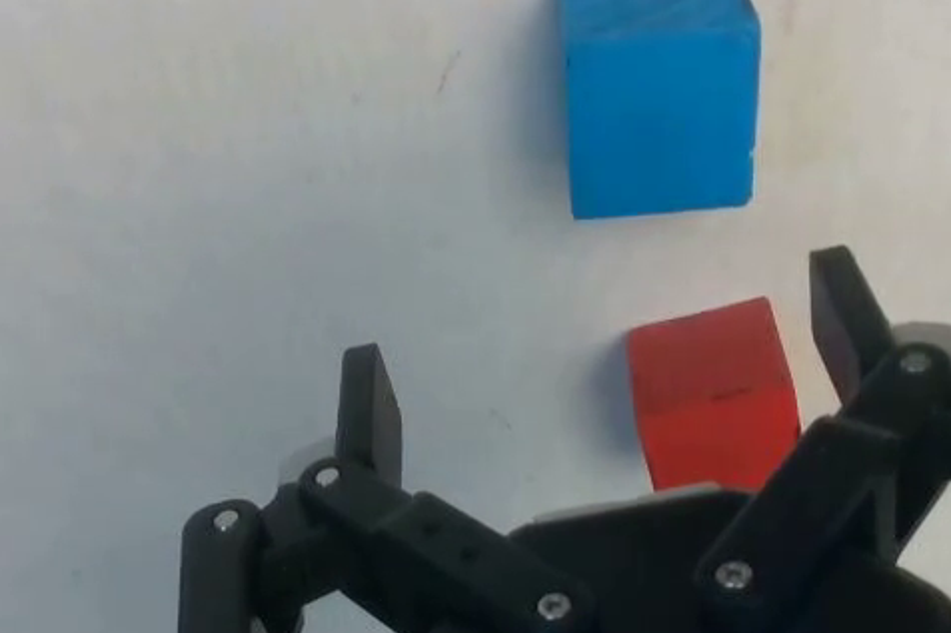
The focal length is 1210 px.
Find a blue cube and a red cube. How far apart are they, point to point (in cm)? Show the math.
Blue cube: pixel (660, 102), depth ~ 31.3 cm
Red cube: pixel (716, 392), depth ~ 38.0 cm
Difference across the image ~ 7.5 cm
Depth difference = 38.0 - 31.3 = 6.7 cm
Straight-line distance = sqrt(difference across the image**2 + depth difference**2) = sqrt(7.5**2 + 6.7**2) = 10.1 cm
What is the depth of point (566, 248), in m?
0.398
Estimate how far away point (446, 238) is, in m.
0.397
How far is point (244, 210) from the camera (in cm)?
39.3
